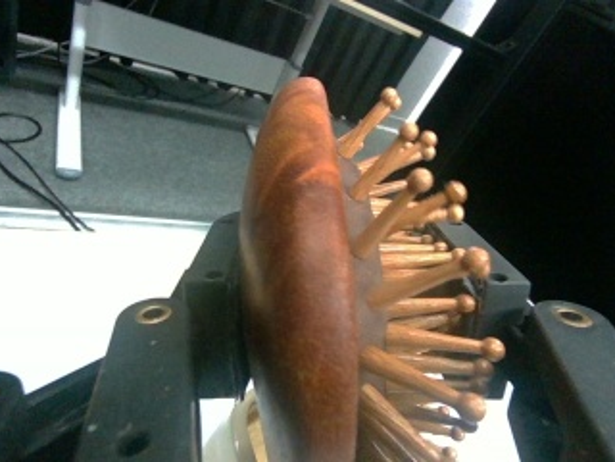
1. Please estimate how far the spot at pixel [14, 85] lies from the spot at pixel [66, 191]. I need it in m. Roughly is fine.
0.6 meters
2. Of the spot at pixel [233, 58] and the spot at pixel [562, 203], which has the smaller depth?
the spot at pixel [562, 203]
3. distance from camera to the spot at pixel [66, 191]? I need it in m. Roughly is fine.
1.1 meters
